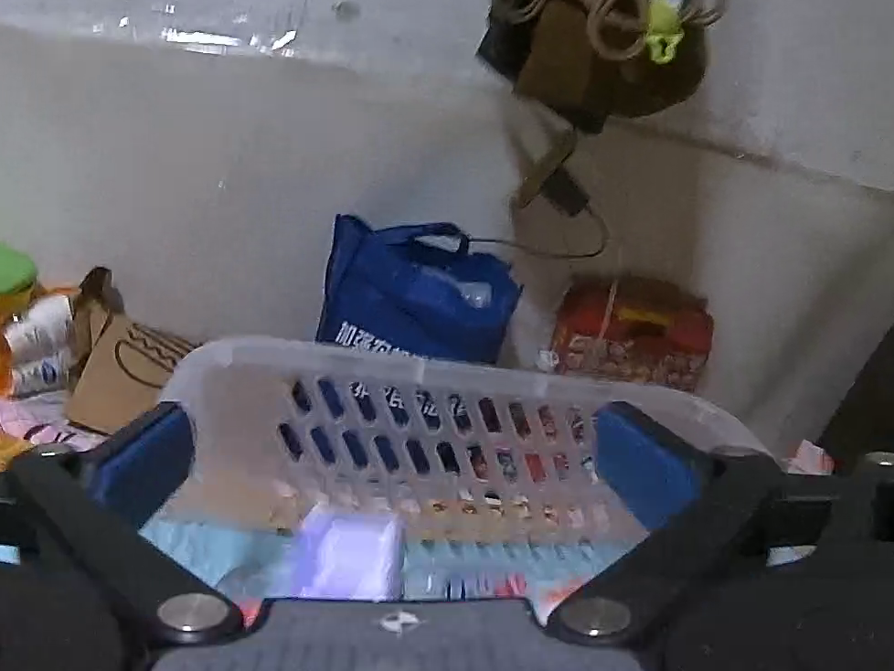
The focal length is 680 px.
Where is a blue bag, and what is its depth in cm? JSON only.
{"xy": [400, 293], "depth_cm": 85.7}
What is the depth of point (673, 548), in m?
0.068
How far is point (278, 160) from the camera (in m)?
0.930
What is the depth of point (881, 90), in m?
0.948
